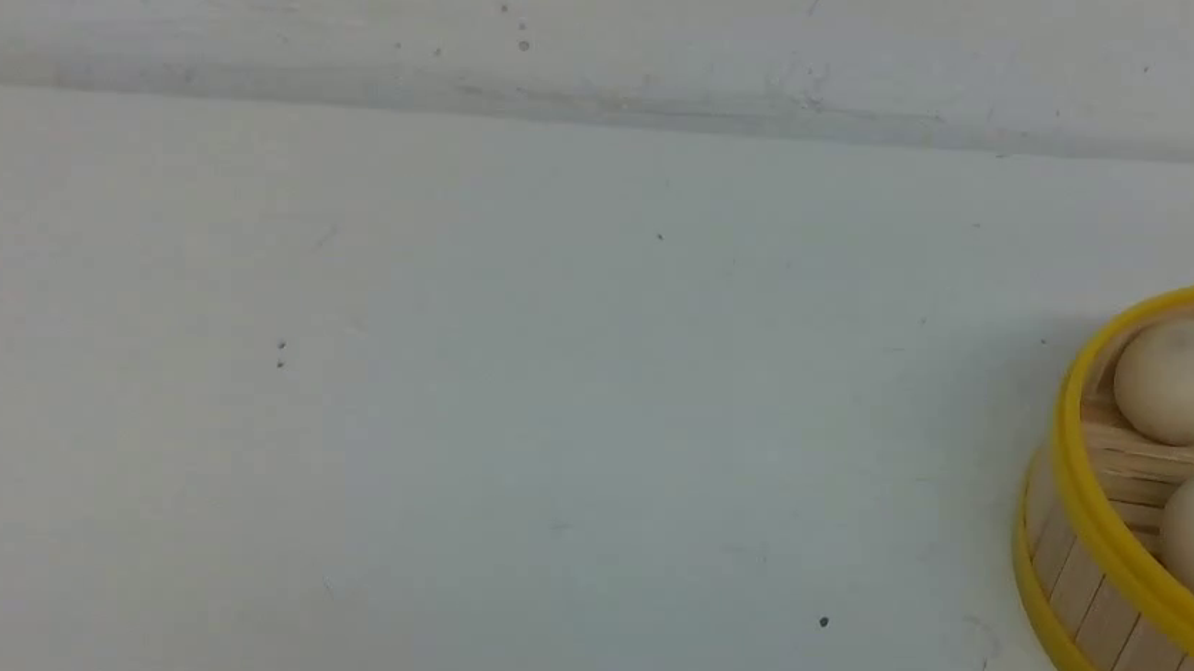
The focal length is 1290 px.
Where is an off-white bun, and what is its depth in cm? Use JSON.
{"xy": [1187, 364], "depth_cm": 50.0}
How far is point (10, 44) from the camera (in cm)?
65.8
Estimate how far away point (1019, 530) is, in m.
0.496
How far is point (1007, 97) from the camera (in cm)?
72.0
